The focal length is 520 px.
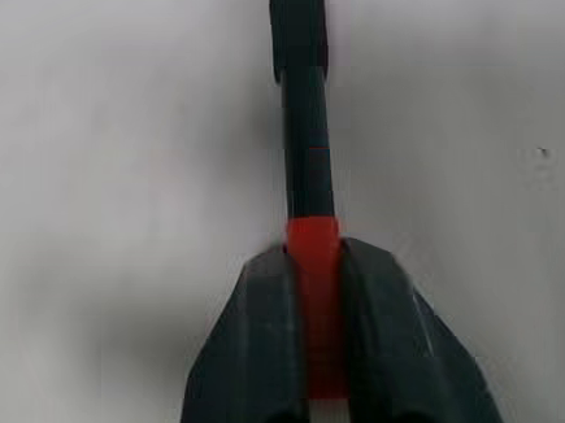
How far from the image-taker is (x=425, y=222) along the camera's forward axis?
0.10 m

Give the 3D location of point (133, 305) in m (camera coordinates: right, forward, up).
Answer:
(-0.029, 0.099, -0.018)

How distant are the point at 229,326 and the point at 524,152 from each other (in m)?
0.08

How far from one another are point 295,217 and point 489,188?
42mm

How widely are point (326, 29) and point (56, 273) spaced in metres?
0.08

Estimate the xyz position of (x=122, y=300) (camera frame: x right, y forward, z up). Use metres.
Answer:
(-0.031, 0.099, -0.017)

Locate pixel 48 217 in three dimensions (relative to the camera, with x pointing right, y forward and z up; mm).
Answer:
(-50, 107, -1)

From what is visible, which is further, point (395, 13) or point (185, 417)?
point (395, 13)

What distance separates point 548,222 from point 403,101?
39 millimetres

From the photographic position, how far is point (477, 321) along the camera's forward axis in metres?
0.10

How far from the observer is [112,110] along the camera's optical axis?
4.64 inches

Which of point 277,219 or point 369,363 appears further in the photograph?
point 277,219

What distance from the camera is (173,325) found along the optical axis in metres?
0.10

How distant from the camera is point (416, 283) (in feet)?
0.32

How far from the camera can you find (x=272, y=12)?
0.385 feet

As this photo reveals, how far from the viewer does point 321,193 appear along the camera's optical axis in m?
0.10

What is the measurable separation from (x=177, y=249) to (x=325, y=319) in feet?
0.12

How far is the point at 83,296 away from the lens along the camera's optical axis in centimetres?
9.9

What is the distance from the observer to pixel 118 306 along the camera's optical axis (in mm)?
98

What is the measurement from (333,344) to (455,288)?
30mm
